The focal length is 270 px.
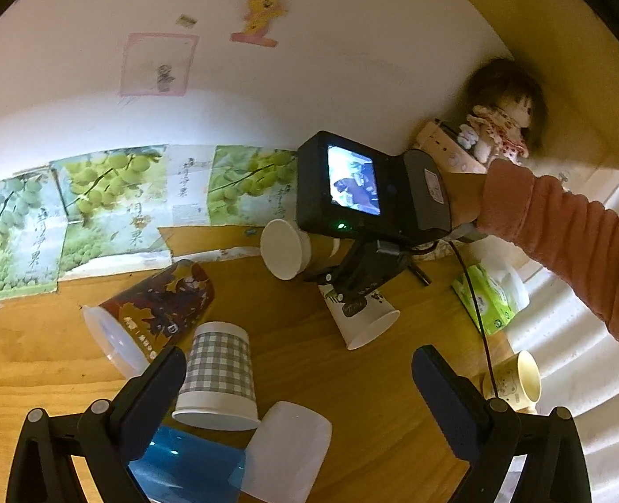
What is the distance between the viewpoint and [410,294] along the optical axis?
418mm

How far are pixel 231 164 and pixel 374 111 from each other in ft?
0.71

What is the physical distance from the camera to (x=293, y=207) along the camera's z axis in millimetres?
438

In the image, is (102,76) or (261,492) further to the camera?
(102,76)

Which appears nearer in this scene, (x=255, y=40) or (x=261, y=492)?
(x=261, y=492)

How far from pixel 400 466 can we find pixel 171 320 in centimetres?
29.5

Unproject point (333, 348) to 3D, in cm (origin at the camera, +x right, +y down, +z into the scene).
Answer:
(2.9, 11.3, 30.4)

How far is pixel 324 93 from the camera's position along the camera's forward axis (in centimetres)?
30.0

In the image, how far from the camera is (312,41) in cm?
23.6

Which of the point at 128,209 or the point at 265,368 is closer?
the point at 265,368

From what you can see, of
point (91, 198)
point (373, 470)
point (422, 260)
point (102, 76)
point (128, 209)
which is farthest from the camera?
point (422, 260)

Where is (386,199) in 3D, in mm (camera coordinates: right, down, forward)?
(59, -41, 201)

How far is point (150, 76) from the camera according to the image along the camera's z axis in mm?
195

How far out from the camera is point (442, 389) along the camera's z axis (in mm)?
79

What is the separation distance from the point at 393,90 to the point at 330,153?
231mm

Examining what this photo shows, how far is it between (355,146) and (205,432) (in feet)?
0.94

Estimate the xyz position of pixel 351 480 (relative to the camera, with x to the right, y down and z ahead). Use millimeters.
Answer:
(48, 234, 204)

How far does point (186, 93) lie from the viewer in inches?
9.14

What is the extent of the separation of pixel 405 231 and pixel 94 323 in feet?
0.89

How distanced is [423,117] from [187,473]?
539 mm

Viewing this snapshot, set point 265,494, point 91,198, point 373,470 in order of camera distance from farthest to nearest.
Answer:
point 91,198 > point 373,470 > point 265,494

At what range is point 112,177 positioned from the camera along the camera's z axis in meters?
0.26

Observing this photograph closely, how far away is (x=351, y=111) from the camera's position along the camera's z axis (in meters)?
0.34
